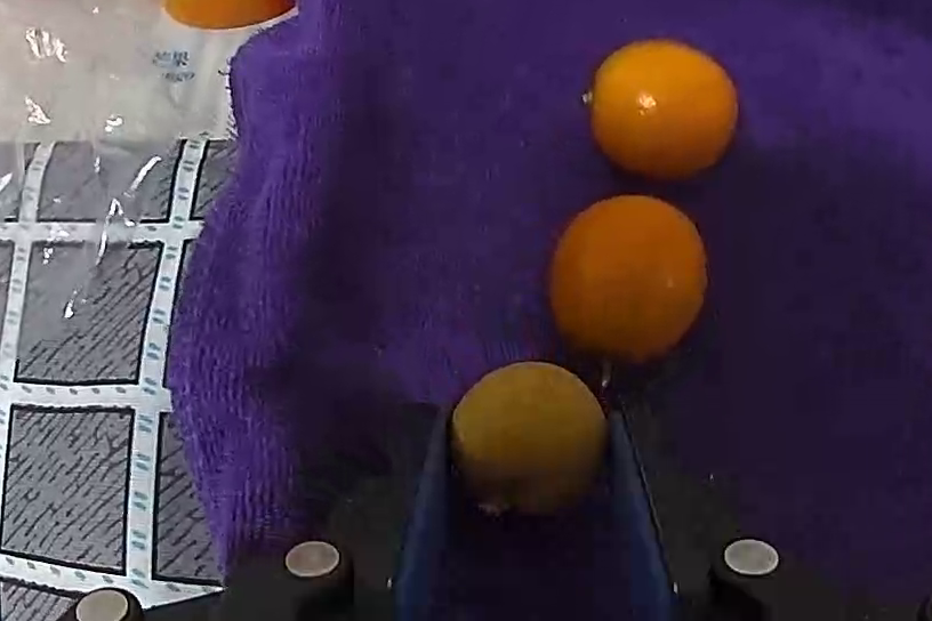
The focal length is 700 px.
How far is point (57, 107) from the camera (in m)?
0.15
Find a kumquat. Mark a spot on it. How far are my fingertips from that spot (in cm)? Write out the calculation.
Where the fingertips would meet: at (526, 429), depth ≈ 13.1 cm
Kumquat: at (529, 449), depth ≈ 10.9 cm
Forward = object depth - fingertip depth = 10.9 - 13.1 = -2.2 cm
Right of the fingertips ≈ 0.1 cm
Down from the fingertips ≈ -0.2 cm
Distance = √(forward² + right² + down²) = √((-2.2)² + 0.1² + (-0.2)²) = 2.2 cm
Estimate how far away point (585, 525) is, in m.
0.13
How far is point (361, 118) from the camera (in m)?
0.14
